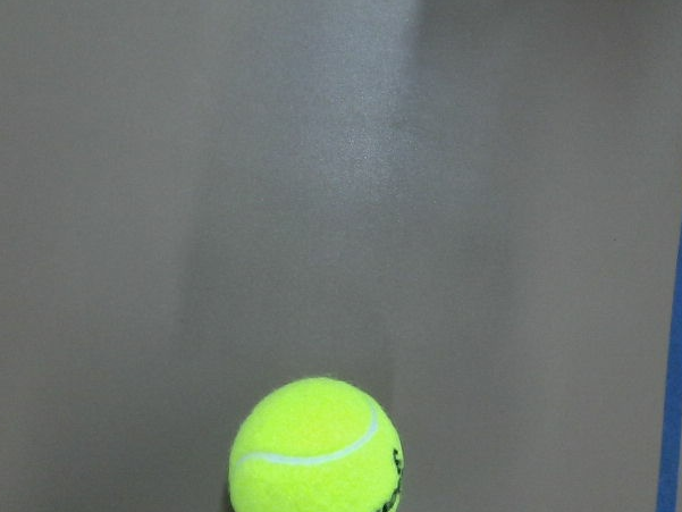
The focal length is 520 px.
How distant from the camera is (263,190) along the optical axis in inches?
10.44

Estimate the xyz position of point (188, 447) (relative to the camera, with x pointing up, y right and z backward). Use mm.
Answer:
(-88, -70, -243)

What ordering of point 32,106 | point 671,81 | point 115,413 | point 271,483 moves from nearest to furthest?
point 271,483 < point 115,413 < point 32,106 < point 671,81

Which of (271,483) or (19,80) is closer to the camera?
(271,483)

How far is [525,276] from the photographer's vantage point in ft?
0.881

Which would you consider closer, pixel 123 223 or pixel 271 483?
pixel 271 483

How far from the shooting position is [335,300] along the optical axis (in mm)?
259

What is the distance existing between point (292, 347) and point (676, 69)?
0.266 metres

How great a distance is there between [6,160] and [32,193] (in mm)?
22

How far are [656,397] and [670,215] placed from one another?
9.7 centimetres

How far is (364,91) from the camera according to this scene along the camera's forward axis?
0.278 meters

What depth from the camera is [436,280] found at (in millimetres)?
264

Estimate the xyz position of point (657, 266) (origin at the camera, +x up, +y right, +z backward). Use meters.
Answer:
(-0.005, 0.167, -0.275)

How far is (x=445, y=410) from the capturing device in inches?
10.00

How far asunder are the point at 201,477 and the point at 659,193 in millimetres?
276

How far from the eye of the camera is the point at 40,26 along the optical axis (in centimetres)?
27.0

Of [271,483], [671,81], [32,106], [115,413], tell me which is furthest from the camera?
[671,81]

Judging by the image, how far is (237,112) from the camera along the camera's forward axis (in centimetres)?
27.1

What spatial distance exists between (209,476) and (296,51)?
21.7cm

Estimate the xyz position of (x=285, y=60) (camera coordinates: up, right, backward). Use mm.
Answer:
(104, -30, -278)

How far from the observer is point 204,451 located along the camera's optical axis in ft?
0.797

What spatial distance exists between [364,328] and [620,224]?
0.148 m

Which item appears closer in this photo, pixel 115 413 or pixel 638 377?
pixel 115 413
